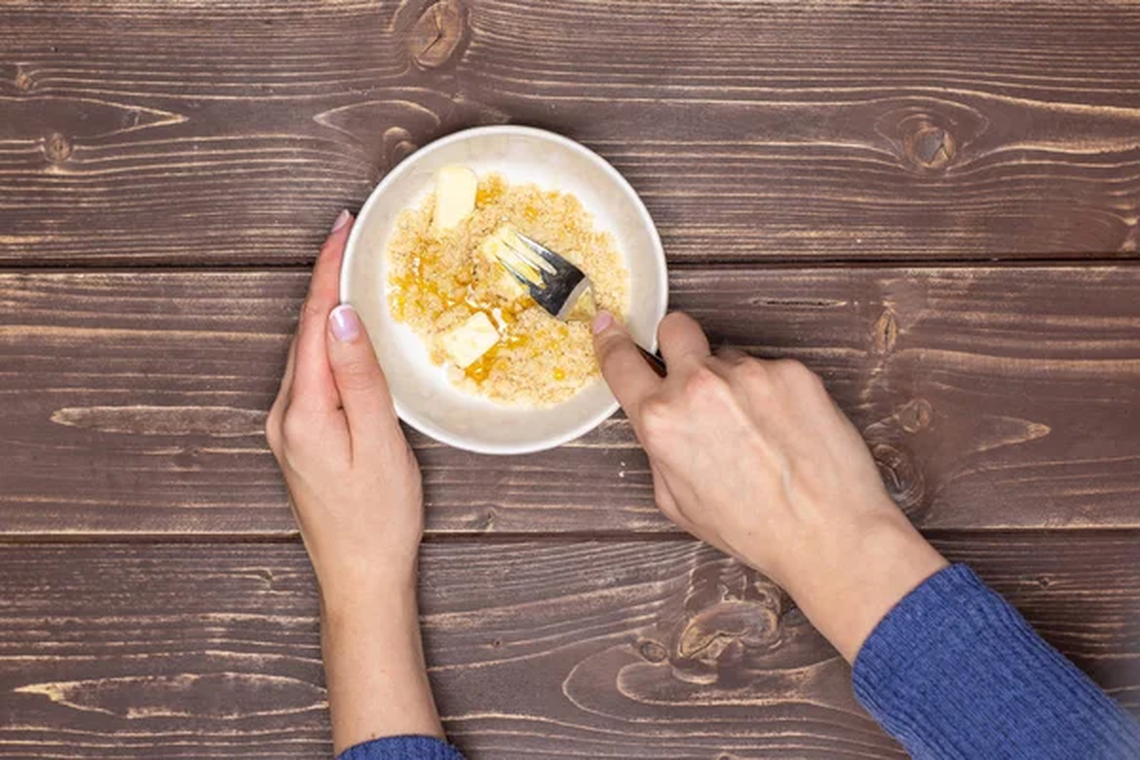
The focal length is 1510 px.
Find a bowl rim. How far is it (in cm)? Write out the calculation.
Location: (534, 135)
Endpoints: (504, 124), (512, 451)
Size in the image = √((512 - 504)² + (451 - 124)²) = 327 px
Physical size ≈ 15.0 cm
Distance = focal length · physical size / size in the image = 1510 · 15.0 / 327 = 69.3 cm
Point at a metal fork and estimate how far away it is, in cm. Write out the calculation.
Location: (553, 282)
Endpoints: (504, 242), (664, 371)
Size in the image = √((664 - 504)² + (371 - 242)²) = 206 px
Physical size ≈ 9.6 cm
Distance = focal length · physical size / size in the image = 1510 · 9.6 / 206 = 70.4 cm
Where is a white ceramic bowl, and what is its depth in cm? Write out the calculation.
Location: (409, 350)
Endpoints: (436, 437), (565, 137)
Size in the image = √((565 - 436)² + (437 - 137)²) = 327 px
Physical size ≈ 15.5 cm
Distance = focal length · physical size / size in the image = 1510 · 15.5 / 327 = 71.6 cm
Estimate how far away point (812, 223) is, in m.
0.731
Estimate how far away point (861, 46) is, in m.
0.726
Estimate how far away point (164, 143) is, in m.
0.726
